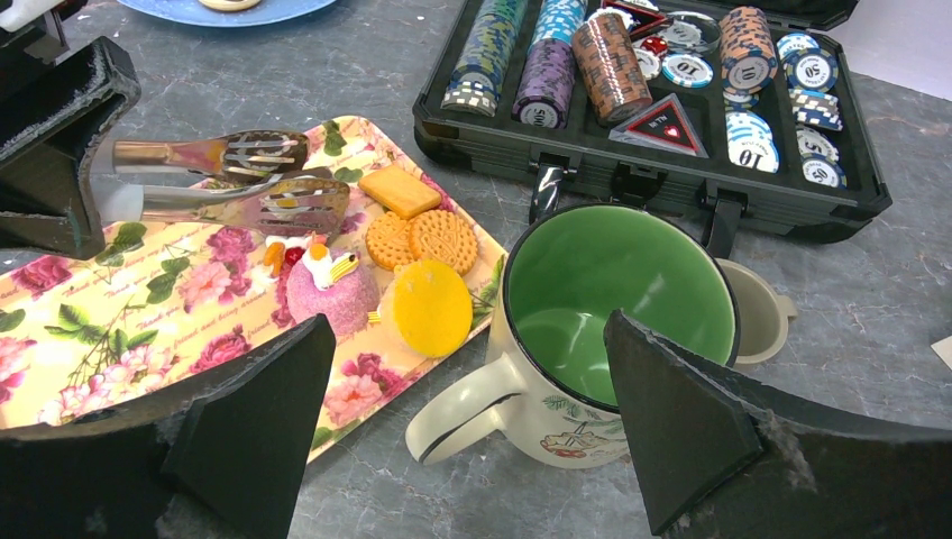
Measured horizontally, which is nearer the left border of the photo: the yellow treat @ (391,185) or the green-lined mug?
The yellow treat
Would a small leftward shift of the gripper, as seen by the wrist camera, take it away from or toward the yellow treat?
Toward
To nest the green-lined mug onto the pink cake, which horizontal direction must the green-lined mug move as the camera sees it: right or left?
Left
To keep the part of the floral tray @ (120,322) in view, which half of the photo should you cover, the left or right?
Right
